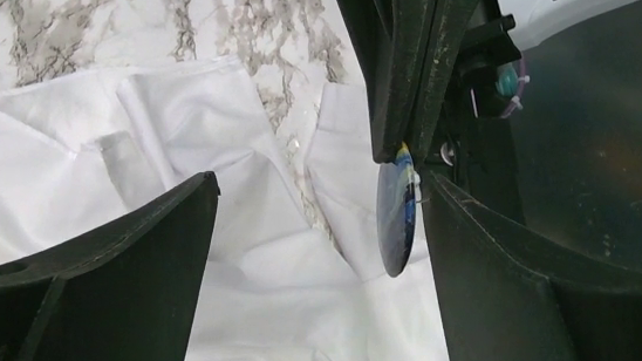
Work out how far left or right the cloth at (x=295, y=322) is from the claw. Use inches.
0.9 inches left.

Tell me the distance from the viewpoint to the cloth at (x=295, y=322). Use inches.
13.1 inches.

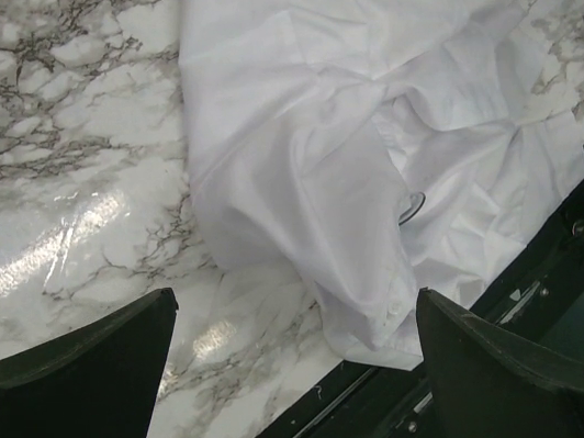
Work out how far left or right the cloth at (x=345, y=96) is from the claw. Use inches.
1.3 inches right.

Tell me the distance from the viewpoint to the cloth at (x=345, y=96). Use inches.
14.2 inches.

